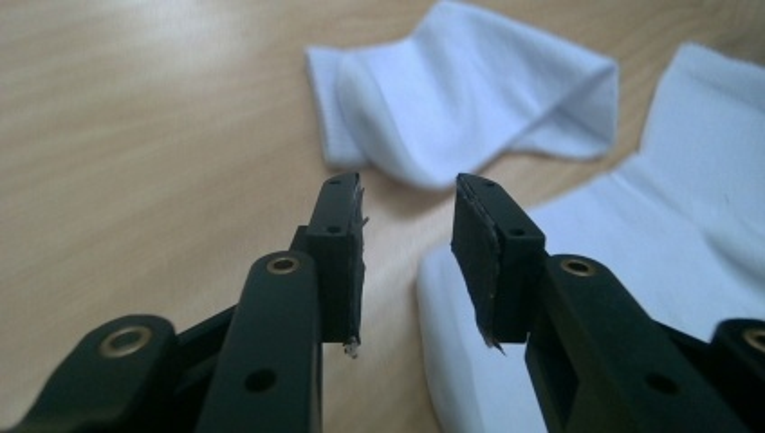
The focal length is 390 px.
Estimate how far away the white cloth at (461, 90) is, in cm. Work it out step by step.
Real size ≈ 13.2 cm
Endpoints: (320, 120), (610, 60)
Size in the image = √((610 - 320)² + (120 - 60)²) = 296 px
Distance from the camera = focal length · real size / size in the image = 390 · 13.2 / 296 = 17.4 cm
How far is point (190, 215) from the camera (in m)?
0.155
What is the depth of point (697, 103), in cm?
21.2
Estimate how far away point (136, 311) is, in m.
0.136
